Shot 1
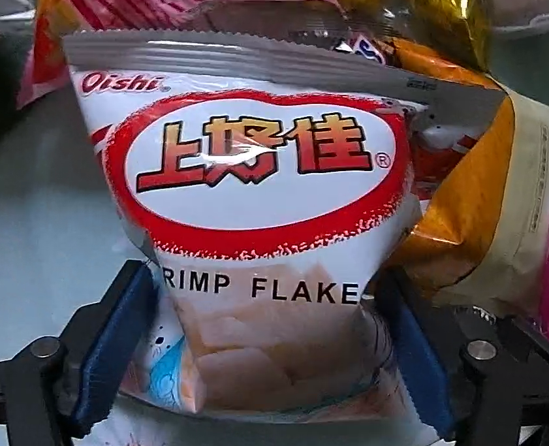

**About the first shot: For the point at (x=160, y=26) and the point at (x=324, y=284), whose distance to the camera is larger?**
The point at (x=160, y=26)

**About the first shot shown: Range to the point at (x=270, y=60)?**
3.5 inches

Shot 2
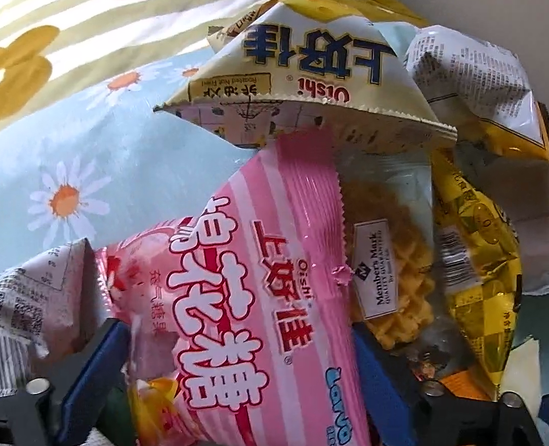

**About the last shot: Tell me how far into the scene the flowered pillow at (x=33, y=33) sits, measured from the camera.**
15.4 inches

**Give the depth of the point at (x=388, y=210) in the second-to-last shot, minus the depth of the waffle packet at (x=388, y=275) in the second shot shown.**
-1.8 inches

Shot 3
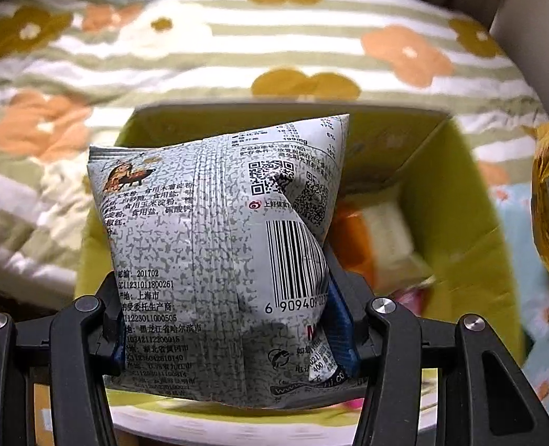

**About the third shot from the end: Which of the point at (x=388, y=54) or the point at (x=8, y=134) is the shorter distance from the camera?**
The point at (x=8, y=134)

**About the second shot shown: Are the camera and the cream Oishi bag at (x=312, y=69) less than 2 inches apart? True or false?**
False

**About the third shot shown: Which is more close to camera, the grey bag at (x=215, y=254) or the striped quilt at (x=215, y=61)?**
The grey bag

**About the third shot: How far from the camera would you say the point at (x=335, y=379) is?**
3.3 inches

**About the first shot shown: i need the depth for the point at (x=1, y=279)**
4.9 inches

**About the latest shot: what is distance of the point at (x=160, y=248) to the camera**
3.1 inches

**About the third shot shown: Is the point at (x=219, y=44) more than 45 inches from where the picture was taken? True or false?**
False

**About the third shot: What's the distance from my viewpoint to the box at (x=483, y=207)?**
9.4 inches

